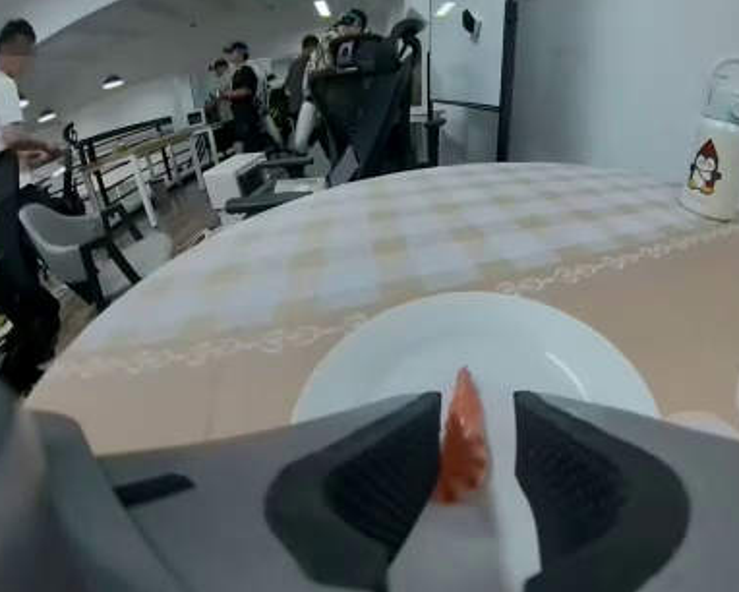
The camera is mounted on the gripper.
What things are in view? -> Table, plate, bottle with penguin picture, chairs, whiteboard, people, gripper, small orange-red object
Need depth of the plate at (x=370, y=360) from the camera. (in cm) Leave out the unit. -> 14.7
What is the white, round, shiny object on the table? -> A plate
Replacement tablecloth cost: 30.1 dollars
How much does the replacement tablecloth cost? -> The replacement tablecloth costs 30.1 dollars.
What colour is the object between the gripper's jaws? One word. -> Orange
